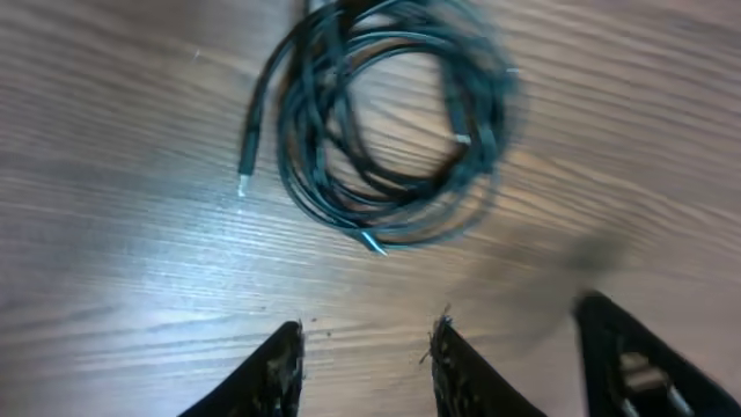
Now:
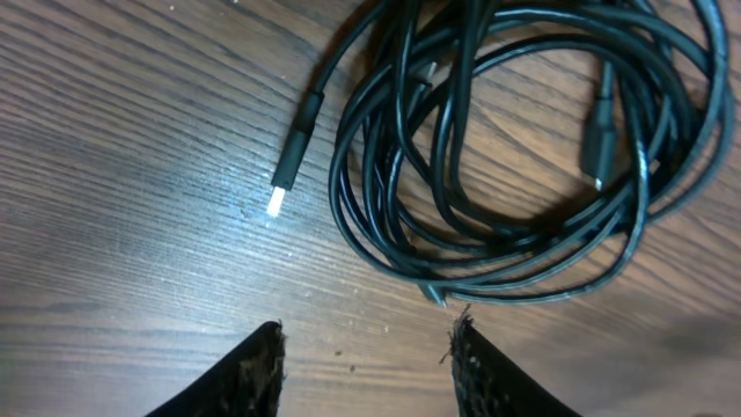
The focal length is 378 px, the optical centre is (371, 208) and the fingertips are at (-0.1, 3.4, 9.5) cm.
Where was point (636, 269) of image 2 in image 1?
[518, 203]
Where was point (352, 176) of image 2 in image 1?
[295, 163]
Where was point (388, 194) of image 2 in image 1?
[323, 172]
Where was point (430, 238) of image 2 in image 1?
[362, 200]
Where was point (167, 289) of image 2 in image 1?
[167, 282]
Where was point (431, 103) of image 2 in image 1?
[332, 102]
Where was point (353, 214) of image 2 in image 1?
[303, 192]
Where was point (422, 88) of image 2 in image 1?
[325, 92]
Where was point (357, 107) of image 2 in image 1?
[285, 112]
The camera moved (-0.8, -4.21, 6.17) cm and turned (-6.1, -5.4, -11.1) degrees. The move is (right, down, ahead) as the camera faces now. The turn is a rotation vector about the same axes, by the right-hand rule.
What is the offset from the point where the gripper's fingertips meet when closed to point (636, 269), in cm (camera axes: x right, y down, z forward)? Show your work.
Same point in image 1: (518, 203)
Lens distortion: small
Corrected for the turn = (518, 203) rotated by (6.1, 5.4, 11.1) degrees = (563, 195)
Shift in y = 195 − 269 = -74 px
Pixels from centre = 195 − 208 = -13 px
Depth = (focal length × move down − pixels from centre × move ahead) ÷ shift = (378 × (-4.21) − (-13) × 6.17) ÷ (-74) = (-1591.38 − (-80.21)) ÷ (-74) = -1511.17 ÷ (-74) = 20.4 cm
Right of the camera ≈ 14.5 cm
Down from the camera ≈ 3.3 cm
Offset = (right, down, depth) − fingertips = (14.5, 3.3, 20.4) − (-0.1, 3.4, 9.5) = (14.6, -0.1, 10.9) cm
Would the fingertips close on that exact spot? no
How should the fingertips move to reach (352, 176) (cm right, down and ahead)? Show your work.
Same point in image 1: (295, 163)
Lens distortion: small
Corrected for the turn = (295, 163) rotated by (6.1, 5.4, 11.1) degrees = (344, 112)
Shift in y = 112 − 176 = -64 px
Pixels from centre = 112 − 208 = -96 px
Depth = (focal length × move down − pixels from centre × move ahead) ÷ shift = (378 × (-4.21) − (-96) × 6.17) ÷ (-64) = (-1591.38 − (-592.32)) ÷ (-64) = -999.06 ÷ (-64) = 15.6 cm
Right of the camera = (x − centre x) × depth ÷ focal length = (352 − 371) × 15.6 ÷ 378 = -0.8 cm
Down from the camera = (y − centre y) × depth ÷ focal length = (176 − 208) × 15.6 ÷ 378 = -1.3 cm
Offset = (right, down, depth) − fingertips = (-0.8, -1.3, 15.6) − (-0.1, 3.4, 9.5) = (-0.7, -4.7, 6.1) cm
Would the fingertips close on that exact spot? no
